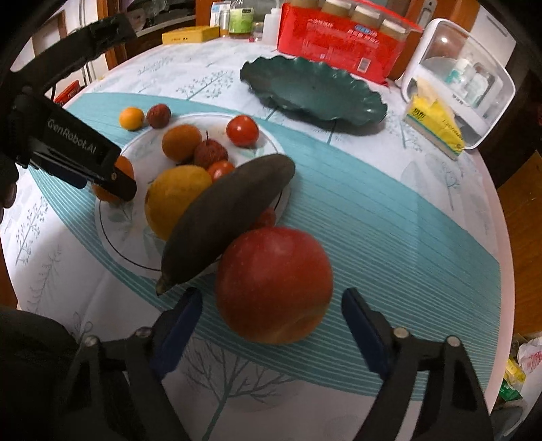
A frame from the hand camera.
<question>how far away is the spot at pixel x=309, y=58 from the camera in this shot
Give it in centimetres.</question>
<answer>36.7</answer>
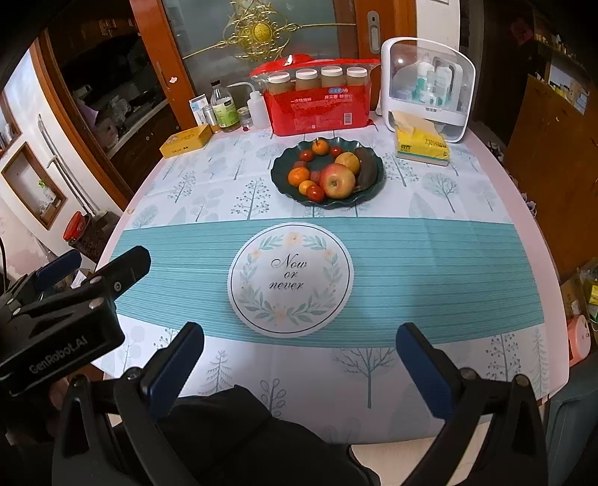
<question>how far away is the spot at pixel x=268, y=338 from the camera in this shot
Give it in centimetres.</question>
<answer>31.4</answer>
